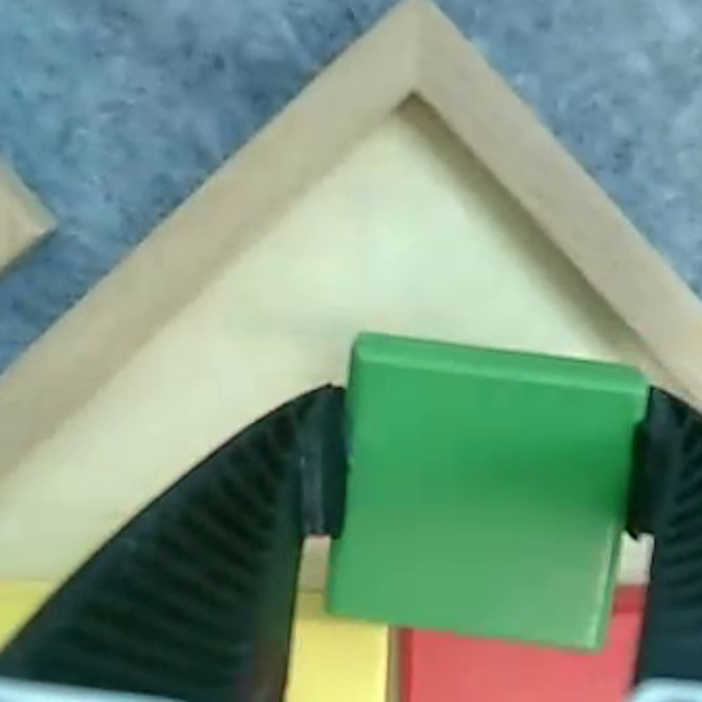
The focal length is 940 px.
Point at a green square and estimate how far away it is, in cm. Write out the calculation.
Location: (480, 503)
Opposite edges: (467, 632), (501, 351)
Span in pixels = sqrt((501 - 467)**2 + (632 - 351)**2) = 283 px
Real span ~ 3.6 cm
Depth = focal length * real span / span in pixels = 940 * 3.6 / 283 = 12.0 cm
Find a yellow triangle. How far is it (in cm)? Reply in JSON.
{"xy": [340, 690], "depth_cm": 13.3}
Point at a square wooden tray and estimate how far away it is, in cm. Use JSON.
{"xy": [569, 194], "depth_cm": 13.1}
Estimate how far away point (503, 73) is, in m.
0.14
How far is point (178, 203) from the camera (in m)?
0.14
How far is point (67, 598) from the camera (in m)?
0.08
